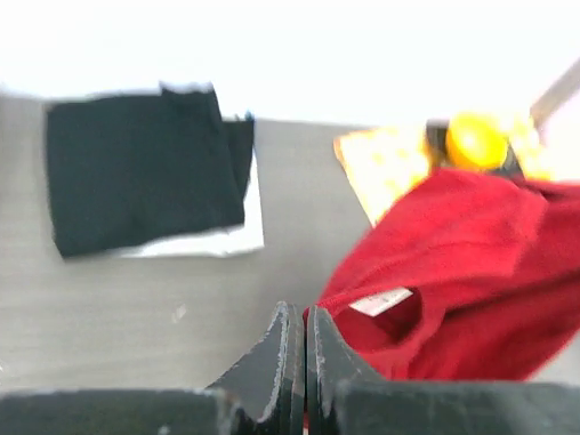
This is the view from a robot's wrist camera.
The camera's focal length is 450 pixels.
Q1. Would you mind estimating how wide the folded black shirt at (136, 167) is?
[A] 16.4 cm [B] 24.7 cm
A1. [B]

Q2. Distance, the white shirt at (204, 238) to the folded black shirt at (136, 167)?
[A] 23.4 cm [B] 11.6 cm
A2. [B]

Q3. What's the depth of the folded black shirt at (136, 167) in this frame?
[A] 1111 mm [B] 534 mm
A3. [B]

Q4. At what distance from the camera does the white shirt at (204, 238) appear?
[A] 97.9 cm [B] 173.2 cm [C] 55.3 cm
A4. [C]

